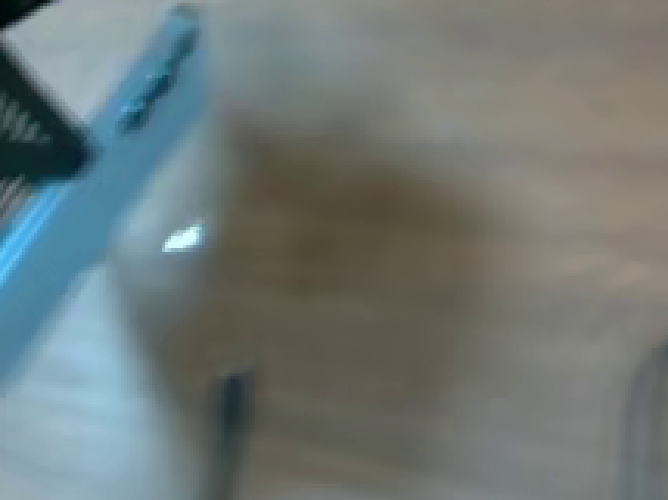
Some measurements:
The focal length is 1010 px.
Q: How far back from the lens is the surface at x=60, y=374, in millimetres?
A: About 484 millimetres from the camera.
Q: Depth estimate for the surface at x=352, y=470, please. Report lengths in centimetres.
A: 40.9 centimetres, roughly.
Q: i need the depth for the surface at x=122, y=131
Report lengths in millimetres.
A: Looks like 353 millimetres.
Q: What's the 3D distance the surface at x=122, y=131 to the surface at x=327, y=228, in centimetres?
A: About 12.6 centimetres, straight-line.
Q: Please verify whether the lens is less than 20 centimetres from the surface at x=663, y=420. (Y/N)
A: N
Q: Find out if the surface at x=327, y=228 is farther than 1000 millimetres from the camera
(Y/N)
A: N
